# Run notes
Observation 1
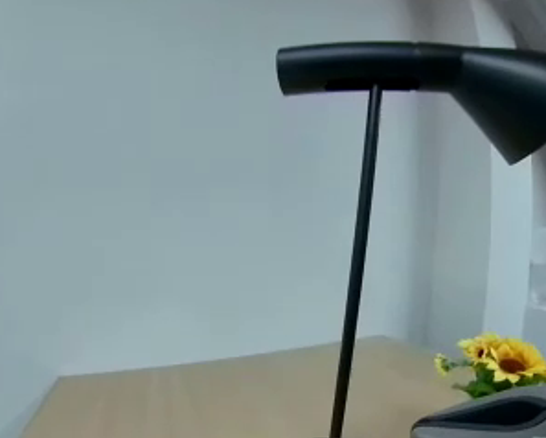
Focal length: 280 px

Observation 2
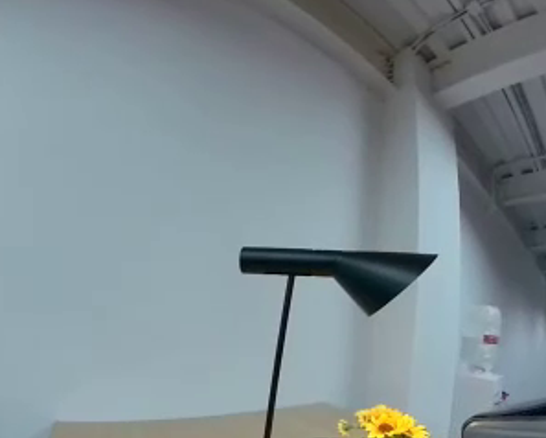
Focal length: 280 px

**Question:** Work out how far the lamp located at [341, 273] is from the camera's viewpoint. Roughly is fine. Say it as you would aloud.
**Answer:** Three hundred ninety-eight millimetres

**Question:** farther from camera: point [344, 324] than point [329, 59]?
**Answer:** No

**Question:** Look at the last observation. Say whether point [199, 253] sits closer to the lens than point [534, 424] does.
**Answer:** No

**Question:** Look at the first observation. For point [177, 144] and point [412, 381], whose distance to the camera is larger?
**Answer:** Point [177, 144]

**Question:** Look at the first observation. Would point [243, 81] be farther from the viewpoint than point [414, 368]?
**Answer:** Yes

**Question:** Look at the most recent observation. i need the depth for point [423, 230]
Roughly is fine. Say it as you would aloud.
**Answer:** One thousand two hundred thirty-nine millimetres

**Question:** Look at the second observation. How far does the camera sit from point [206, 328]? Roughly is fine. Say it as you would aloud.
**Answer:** Eight hundred forty-four millimetres

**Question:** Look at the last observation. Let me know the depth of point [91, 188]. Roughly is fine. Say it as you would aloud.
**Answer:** Seven hundred ninety-four millimetres

